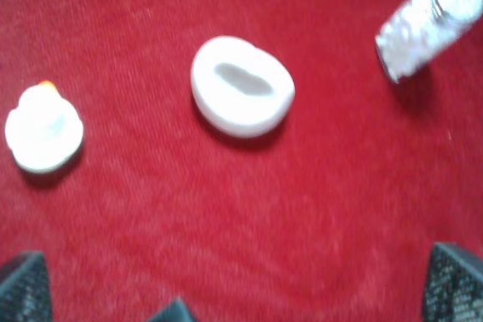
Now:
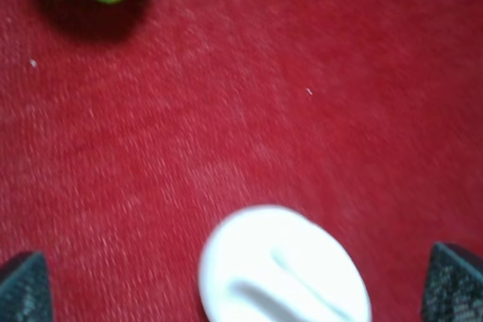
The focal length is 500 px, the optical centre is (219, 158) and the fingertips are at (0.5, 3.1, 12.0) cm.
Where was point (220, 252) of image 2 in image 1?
[202, 57]
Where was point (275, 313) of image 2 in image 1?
[237, 84]
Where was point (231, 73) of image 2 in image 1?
out of view
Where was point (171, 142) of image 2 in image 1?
[165, 15]
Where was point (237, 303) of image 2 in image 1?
[215, 80]
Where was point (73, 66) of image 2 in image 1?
out of view
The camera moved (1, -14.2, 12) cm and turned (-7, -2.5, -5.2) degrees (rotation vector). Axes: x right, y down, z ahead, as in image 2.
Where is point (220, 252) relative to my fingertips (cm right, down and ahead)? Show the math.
In image 1: (202, 57)
Lens distortion: small
Corrected for the turn = (202, 57) rotated by (7, 2.5, 5.2) degrees = (236, -9)
Shift in y = -9 - 252 = -261 px
Pixels from centre = -9 - 158 = -167 px
Depth = (focal length × move down - pixels from centre × move ahead) / shift = (500 × (-14.2) - (-167) × 12) / (-261) = (-7100 - (-2004)) / (-261) = -5096 / (-261) = 19.5 cm
Right of the camera = (x - centre x) × depth / focal length = (220 - 219) × 19.5 / 500 = 0.0 cm
Down from the camera = (y - centre y) × depth / focal length = (252 - 158) × 19.5 / 500 = 3.7 cm
Offset = (right, down, depth) - fingertips = (0.0, 3.7, 19.5) - (0.5, 3.1, 12.0) = (-0.5, 0.6, 7.5) cm
Would the fingertips close on that exact spot? no
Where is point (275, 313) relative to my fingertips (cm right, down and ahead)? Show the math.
In image 1: (237, 84)
Lens distortion: small
Corrected for the turn = (237, 84) rotated by (7, 2.5, 5.2) degrees = (269, 23)
Shift in y = 23 - 313 = -290 px
Pixels from centre = 23 - 158 = -135 px
Depth = (focal length × move down - pixels from centre × move ahead) / shift = (500 × (-14.2) - (-135) × 12) / (-290) = (-7100 - (-1620)) / (-290) = -5480 / (-290) = 18.9 cm
Right of the camera = (x - centre x) × depth / focal length = (275 - 219) × 18.9 / 500 = 2.1 cm
Down from the camera = (y - centre y) × depth / focal length = (313 - 158) × 18.9 / 500 = 5.9 cm
Offset = (right, down, depth) - fingertips = (2.1, 5.9, 18.9) - (0.5, 3.1, 12.0) = (1.6, 2.8, 6.9) cm
Would the fingertips close on that exact spot? no
